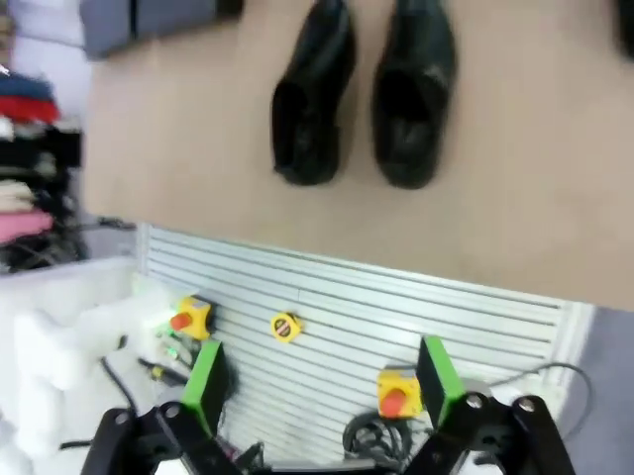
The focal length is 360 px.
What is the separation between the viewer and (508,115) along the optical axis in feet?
1.210

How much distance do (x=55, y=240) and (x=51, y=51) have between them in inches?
83.83

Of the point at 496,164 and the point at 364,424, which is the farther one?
the point at 364,424

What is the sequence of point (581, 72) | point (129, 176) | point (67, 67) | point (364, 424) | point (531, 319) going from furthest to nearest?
point (67, 67), point (129, 176), point (364, 424), point (531, 319), point (581, 72)

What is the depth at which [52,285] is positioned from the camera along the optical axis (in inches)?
58.95

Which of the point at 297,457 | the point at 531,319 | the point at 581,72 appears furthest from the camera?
the point at 297,457

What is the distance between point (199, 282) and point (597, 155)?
81.6 cm

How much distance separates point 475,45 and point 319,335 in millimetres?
572

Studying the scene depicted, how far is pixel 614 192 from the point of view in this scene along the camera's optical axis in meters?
0.319

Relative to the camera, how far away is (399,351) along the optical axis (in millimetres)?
617

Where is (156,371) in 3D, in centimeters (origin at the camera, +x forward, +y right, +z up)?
(91.6, -46.2, -36.5)

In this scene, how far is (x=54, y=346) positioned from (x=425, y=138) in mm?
717

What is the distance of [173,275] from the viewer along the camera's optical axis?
0.865 metres

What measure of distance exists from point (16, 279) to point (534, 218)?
7.020ft

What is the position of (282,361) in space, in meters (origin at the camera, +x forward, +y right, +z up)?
(0.743, -0.073, -0.252)

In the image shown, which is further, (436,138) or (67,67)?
(67,67)

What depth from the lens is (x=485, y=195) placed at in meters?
0.397

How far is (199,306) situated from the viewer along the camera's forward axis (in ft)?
2.555

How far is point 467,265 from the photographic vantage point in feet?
1.379

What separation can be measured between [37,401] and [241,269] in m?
0.548

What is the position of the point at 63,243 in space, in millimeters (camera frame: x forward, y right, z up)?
(2846, -2428, 8)

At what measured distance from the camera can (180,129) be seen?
604 millimetres
